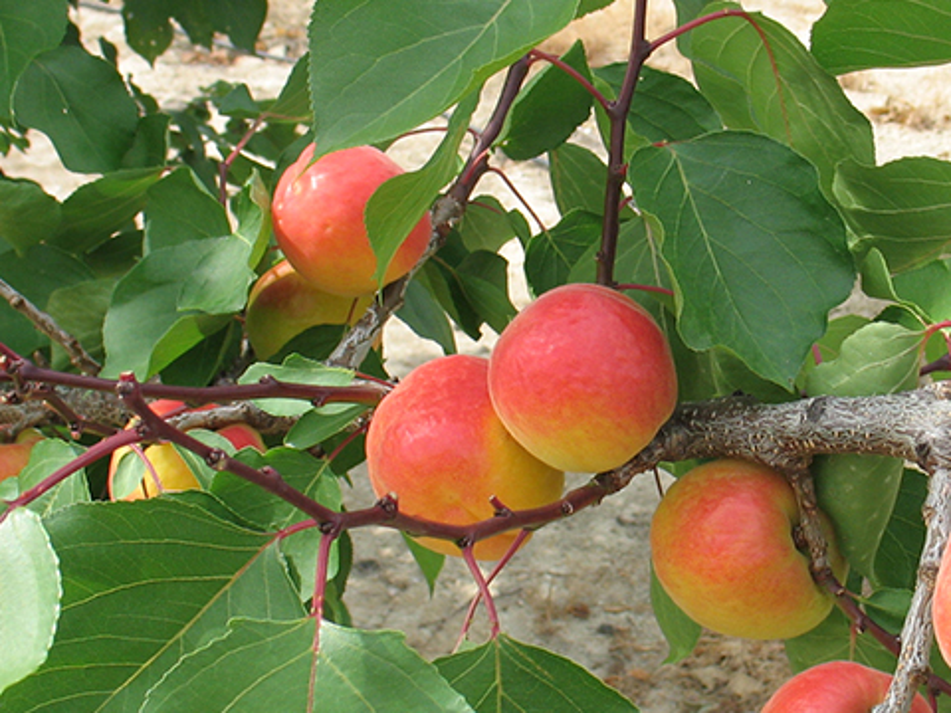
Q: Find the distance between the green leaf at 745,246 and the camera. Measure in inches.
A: 16.0
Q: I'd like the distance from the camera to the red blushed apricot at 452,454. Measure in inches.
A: 16.3
